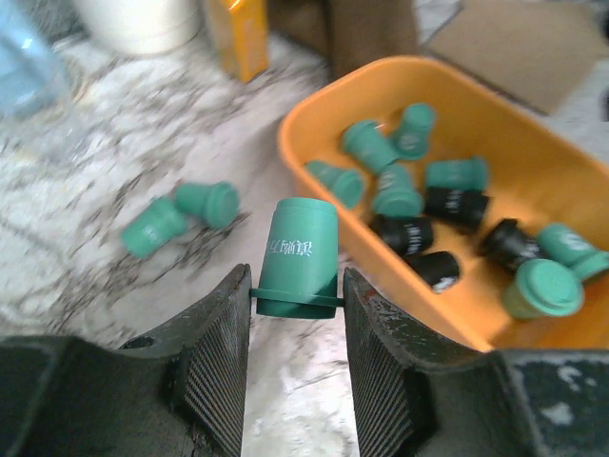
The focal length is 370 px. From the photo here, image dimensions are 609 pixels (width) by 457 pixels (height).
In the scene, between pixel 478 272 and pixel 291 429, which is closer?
pixel 291 429

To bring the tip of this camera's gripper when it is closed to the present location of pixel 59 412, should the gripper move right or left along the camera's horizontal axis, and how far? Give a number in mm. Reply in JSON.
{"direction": "left", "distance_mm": 18}

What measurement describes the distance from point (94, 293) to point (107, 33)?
28.4cm

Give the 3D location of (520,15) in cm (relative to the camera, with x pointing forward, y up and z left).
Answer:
(41.7, 24.2, -24.5)

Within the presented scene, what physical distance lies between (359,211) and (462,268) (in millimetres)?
89

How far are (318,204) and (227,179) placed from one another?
0.652 ft

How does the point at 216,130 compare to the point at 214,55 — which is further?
the point at 214,55

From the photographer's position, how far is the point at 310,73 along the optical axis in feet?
1.294

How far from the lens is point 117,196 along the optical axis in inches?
12.39

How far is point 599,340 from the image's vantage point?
20.0cm

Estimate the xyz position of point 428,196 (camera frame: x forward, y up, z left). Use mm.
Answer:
(283, 25, -95)

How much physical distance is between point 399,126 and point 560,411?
0.305 metres

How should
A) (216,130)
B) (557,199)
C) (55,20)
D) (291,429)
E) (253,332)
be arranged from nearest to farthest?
(291,429)
(253,332)
(557,199)
(216,130)
(55,20)

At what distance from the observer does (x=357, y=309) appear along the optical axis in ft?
0.366

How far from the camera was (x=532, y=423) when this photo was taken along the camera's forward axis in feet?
0.108

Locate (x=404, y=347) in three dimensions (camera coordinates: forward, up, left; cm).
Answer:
(7.3, -2.3, -2.0)

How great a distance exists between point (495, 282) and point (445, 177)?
8.6cm

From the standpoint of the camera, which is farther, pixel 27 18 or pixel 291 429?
pixel 27 18

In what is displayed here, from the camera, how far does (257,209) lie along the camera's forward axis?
307 millimetres

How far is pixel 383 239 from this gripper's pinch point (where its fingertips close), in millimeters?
123

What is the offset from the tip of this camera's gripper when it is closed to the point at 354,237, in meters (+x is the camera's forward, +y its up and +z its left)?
(0.088, 0.013, -0.038)

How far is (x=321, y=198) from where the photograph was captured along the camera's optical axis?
235 mm

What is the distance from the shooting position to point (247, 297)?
12.5 cm

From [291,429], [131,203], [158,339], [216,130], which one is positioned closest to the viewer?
[158,339]

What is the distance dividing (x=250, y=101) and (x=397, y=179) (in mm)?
179

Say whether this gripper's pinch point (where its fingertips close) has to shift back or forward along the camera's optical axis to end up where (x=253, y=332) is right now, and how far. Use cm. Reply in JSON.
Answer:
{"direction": "forward", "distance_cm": 10.6}

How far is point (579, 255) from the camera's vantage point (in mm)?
248
